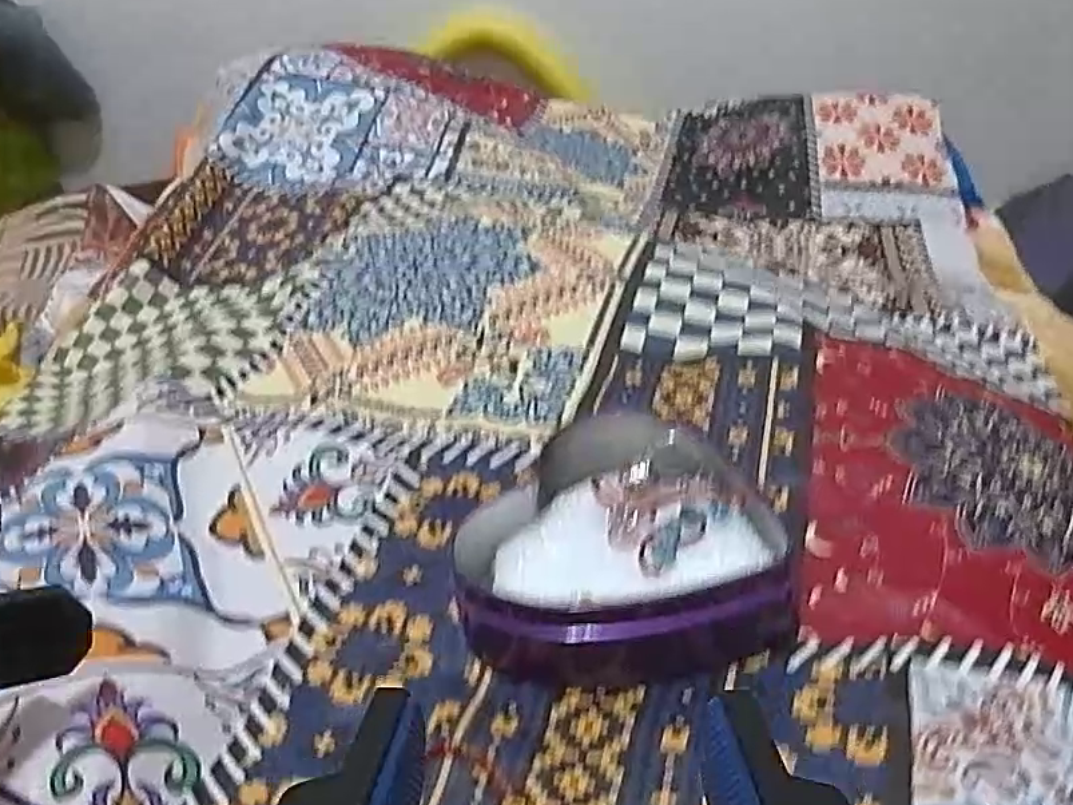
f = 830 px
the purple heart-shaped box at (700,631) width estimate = 0.10 metres
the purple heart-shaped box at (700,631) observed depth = 0.23 metres
